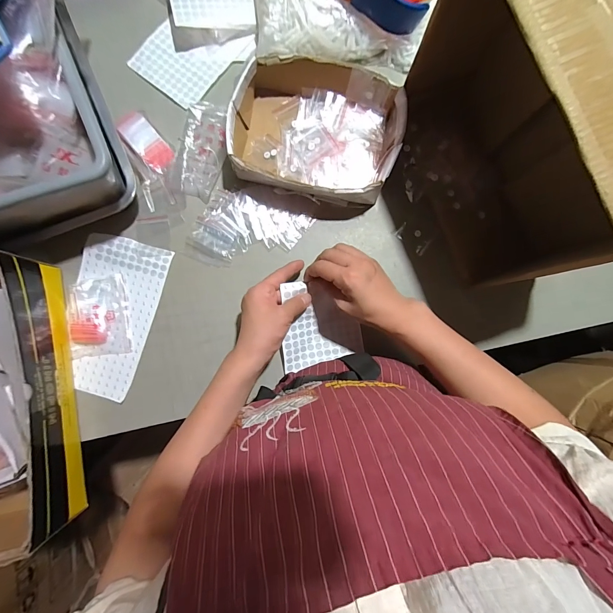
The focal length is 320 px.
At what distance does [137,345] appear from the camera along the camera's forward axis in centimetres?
47.2

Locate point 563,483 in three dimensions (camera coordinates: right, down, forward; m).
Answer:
(0.144, 0.099, 0.179)

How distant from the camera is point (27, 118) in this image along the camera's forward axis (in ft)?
1.160

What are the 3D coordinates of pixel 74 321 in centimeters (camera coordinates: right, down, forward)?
(-33.3, 2.1, 45.8)

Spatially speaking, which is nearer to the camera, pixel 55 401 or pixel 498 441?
pixel 498 441

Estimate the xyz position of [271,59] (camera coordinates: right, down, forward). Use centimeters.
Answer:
(-5.0, -34.7, 44.9)

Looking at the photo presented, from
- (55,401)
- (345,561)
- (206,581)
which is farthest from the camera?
(55,401)

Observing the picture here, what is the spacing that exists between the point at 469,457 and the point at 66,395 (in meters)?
0.491

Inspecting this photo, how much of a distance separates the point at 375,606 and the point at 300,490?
6.6cm

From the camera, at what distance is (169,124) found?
0.491 m

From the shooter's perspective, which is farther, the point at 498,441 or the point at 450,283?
the point at 450,283

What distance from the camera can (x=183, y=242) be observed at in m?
0.484

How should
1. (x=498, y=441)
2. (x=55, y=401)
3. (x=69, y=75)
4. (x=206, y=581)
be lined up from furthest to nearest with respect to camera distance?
(x=55, y=401) > (x=69, y=75) > (x=498, y=441) > (x=206, y=581)

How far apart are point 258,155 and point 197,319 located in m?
0.269

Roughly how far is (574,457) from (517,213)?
35.2cm

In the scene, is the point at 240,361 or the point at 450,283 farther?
the point at 450,283

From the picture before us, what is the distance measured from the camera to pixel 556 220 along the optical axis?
441 millimetres

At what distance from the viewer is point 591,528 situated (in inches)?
6.33

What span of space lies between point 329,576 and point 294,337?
0.327 meters

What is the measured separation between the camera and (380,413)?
0.229 meters

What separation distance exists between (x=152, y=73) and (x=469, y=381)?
63.6 cm

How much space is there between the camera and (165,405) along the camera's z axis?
1.525ft

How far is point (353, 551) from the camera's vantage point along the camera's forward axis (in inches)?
6.20
